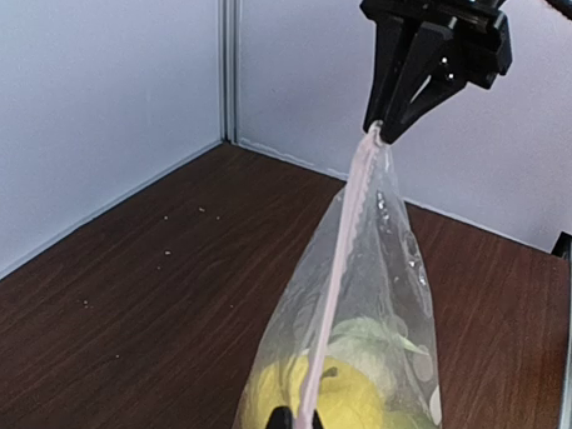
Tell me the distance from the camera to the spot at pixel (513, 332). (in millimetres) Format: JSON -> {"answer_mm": 466}
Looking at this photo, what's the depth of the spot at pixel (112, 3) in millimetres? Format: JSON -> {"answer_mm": 555}
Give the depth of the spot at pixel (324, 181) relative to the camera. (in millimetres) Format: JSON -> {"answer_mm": 752}
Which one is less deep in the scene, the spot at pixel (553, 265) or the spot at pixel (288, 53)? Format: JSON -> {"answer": "spot at pixel (553, 265)"}
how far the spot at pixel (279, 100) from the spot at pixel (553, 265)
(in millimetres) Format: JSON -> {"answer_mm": 592}
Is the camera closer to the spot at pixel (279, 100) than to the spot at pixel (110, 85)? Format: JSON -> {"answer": false}
